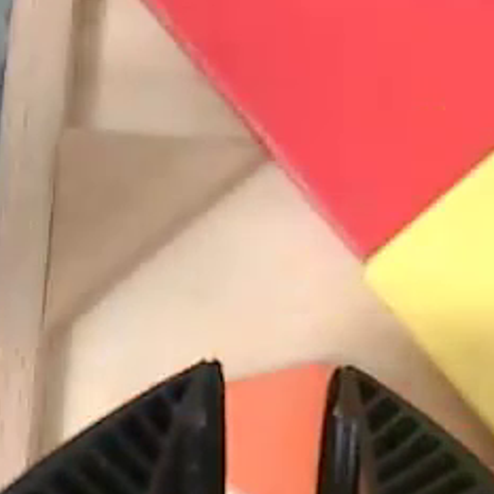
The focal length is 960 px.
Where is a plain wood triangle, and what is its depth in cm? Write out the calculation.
Pixel: (128, 187)
Endpoints: (64, 132), (157, 245)
Size in pixels = sqrt((157 - 64)**2 + (245 - 132)**2) = 146 px
Actual size ~ 2.5 cm
Distance = focal length * actual size / size in pixels = 960 * 2.5 / 146 = 16.4 cm
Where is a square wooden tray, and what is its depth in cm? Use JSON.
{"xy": [75, 336], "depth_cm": 16.5}
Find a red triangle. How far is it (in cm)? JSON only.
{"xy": [382, 81], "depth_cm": 16.6}
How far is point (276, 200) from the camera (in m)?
0.169
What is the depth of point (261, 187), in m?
0.169
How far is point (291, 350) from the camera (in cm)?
16.7
